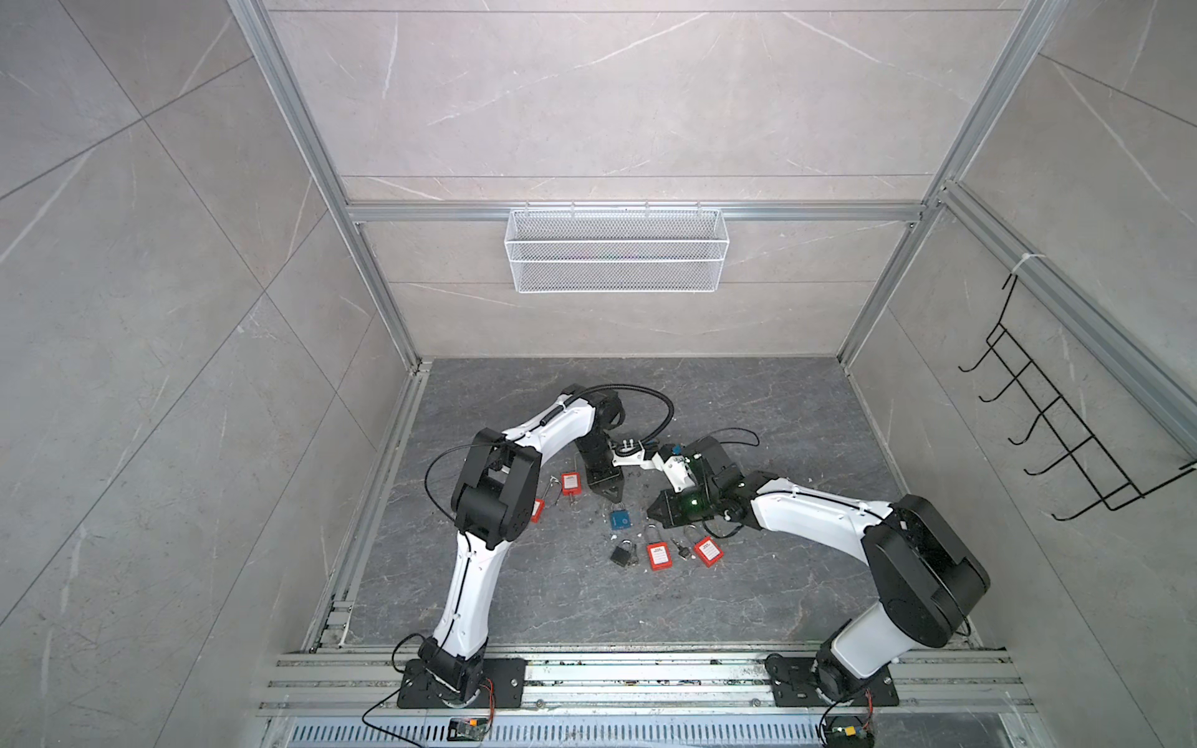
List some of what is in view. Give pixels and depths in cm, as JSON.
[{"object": "small black padlock", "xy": [621, 554], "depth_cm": 89.2}]
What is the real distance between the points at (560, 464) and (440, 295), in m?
0.51
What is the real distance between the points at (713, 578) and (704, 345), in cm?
61.5
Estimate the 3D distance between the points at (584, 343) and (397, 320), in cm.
47.7
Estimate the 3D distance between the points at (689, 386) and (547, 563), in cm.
56.5
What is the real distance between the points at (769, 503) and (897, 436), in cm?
67.2
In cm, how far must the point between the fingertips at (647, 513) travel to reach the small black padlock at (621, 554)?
9.6
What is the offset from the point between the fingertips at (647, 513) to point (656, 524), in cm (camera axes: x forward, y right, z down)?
4.7, 2.2, 3.4
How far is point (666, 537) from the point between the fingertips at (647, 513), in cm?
7.6
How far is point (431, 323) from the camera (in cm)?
118.6
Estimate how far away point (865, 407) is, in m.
1.20
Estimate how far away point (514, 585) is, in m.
0.86
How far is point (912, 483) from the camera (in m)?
1.04
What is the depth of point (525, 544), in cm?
91.3
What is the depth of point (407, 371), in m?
1.26
